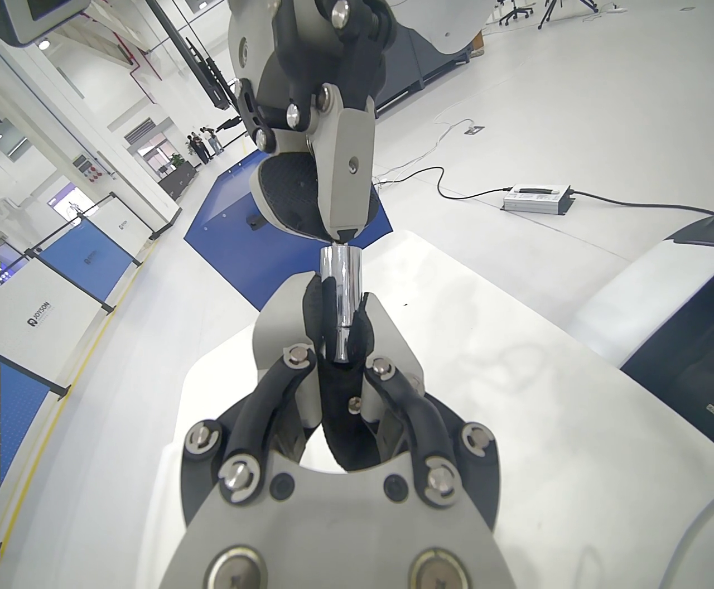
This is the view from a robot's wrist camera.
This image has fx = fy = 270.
Question: Need depth of point column 81, row 561 from the camera. I need it in mm. Use a full sentence.
Answer: In this image, the depth of point column 81, row 561 is roughly 1084 mm.

Question: Straight-line distance, point column 578, row 357 to the chrome cylinder lock seen at column 342, row 296? I need it in mm. Use a full sentence.
Answer: Between point column 578, row 357 and the chrome cylinder lock seen at column 342, row 296, the distance is 299 mm.

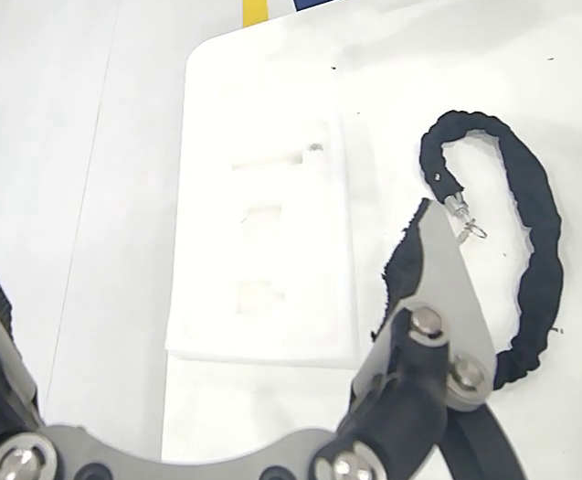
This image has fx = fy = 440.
Question: Need depth of point column 279, row 128 from the camera. I need it in mm. Use a full sentence.
Answer: In this image, the depth of point column 279, row 128 is roughly 577 mm.

Question: Straight-line distance, the tray seen at column 258, row 237 to the lock seen at column 542, row 239? I need it in mm. Use a full sentence.
Answer: Between the tray seen at column 258, row 237 and the lock seen at column 542, row 239, the distance is 279 mm.

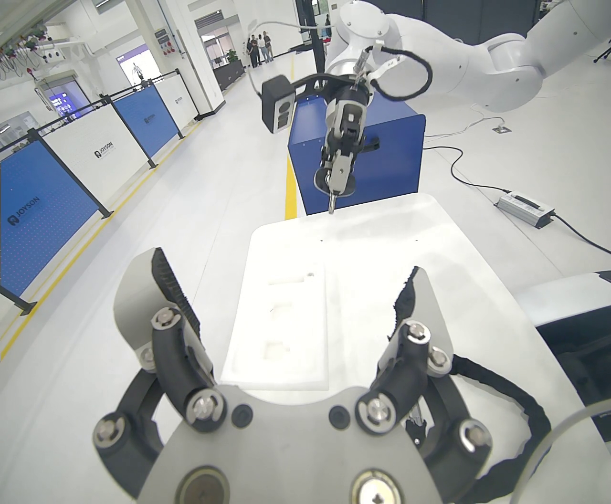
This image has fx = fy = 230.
Question: Need depth of the blue cabinet seen at column 396, row 152 from the camera. I need it in mm. Use a full sentence.
Answer: In this image, the depth of the blue cabinet seen at column 396, row 152 is roughly 700 mm.

Question: Straight-line distance, the white foam tray seen at column 280, row 334 to point column 60, row 227? I need it in mm. Use a full sentence.
Answer: Between the white foam tray seen at column 280, row 334 and point column 60, row 227, the distance is 3308 mm.

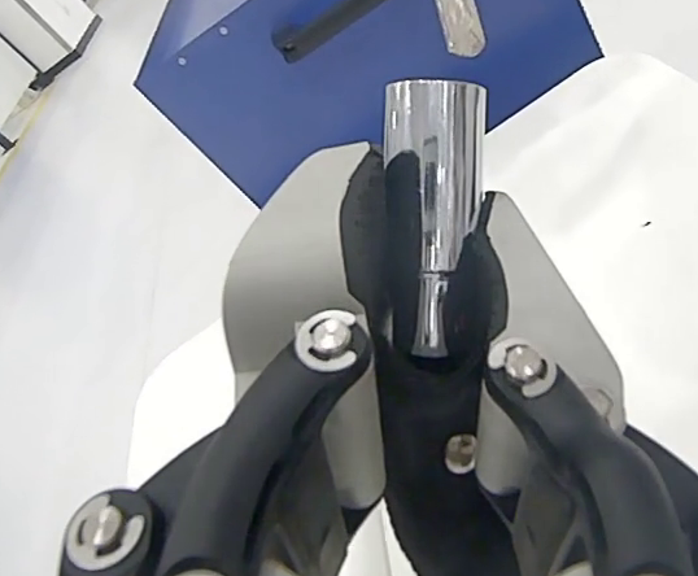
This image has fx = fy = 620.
Question: Need depth of point column 108, row 439 from the camera. I need it in mm. Use a full sentence.
Answer: In this image, the depth of point column 108, row 439 is roughly 1807 mm.

Question: Straight-line distance, the lock seen at column 432, row 190 to point column 310, row 345? I need it in mm. Use a full sentence.
Answer: Between the lock seen at column 432, row 190 and point column 310, row 345, the distance is 38 mm.

